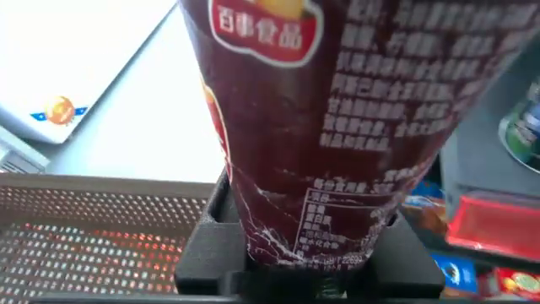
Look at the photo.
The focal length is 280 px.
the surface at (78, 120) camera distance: 115.8 centimetres
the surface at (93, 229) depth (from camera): 36.2 centimetres
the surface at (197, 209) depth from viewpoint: 30.4 centimetres
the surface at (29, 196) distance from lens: 33.7 centimetres
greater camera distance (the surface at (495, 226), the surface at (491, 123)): the surface at (491, 123)
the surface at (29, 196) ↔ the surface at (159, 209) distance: 17.2 centimetres
